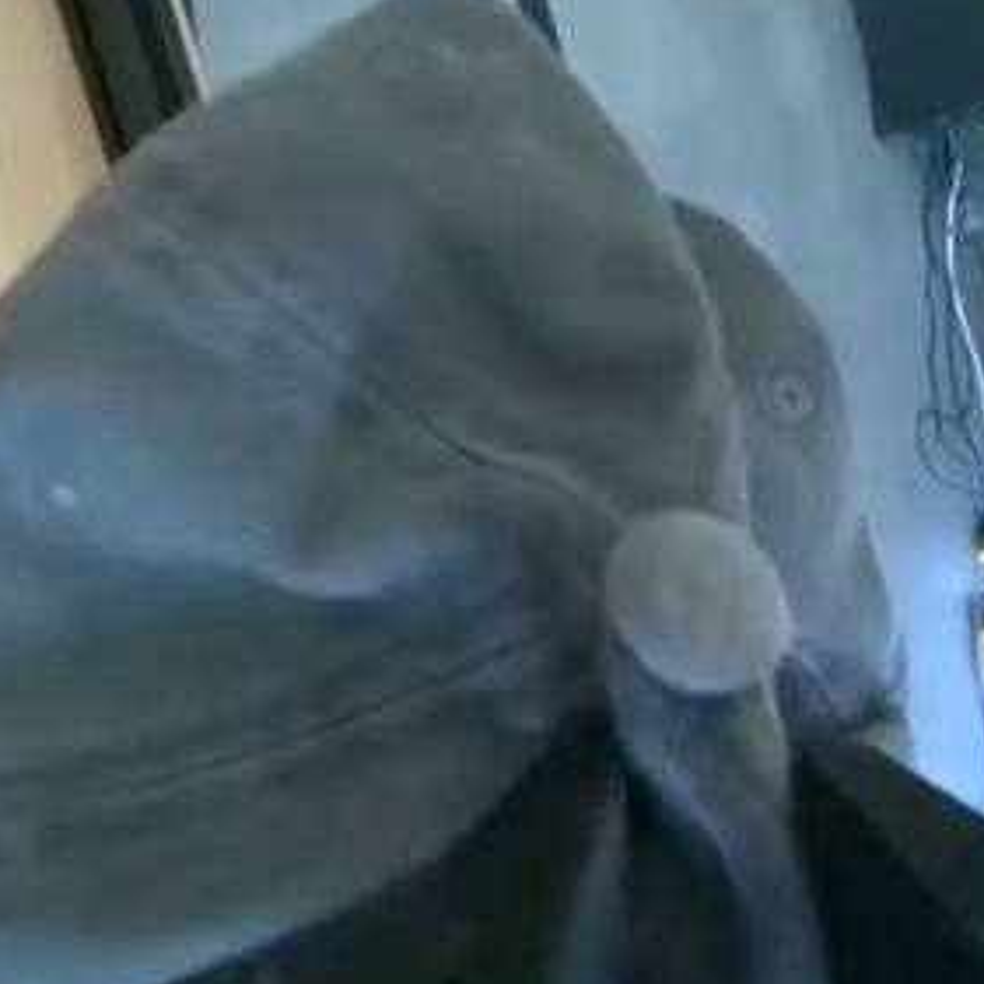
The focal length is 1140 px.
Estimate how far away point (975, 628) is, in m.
2.583
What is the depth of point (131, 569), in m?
0.118
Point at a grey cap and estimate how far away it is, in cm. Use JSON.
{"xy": [264, 562], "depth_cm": 11.4}
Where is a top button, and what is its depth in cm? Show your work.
Pixel: (691, 607)
Endpoints: (607, 604), (786, 604)
Apparent size = 786 - 607 = 179 px
Actual size: about 1.6 cm
Depth = focal length * actual size / apparent size = 1140 * 1.6 / 179 = 10.2 cm
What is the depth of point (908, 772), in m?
0.089
